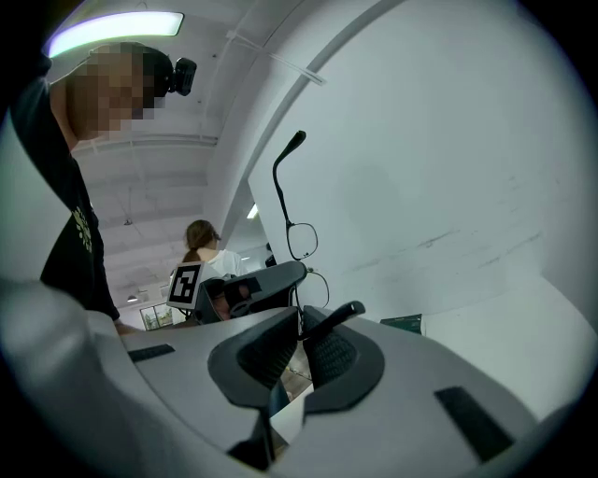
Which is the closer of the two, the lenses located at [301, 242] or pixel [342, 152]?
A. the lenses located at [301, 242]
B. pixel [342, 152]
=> B. pixel [342, 152]
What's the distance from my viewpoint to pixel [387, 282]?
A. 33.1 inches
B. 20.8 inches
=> B. 20.8 inches
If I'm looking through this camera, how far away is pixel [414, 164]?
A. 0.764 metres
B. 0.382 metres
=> B. 0.382 metres
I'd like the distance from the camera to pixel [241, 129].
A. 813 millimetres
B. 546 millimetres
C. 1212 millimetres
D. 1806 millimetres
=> C. 1212 millimetres
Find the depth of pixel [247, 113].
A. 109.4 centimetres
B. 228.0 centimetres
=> A. 109.4 centimetres
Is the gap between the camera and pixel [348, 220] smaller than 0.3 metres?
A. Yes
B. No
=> B. No
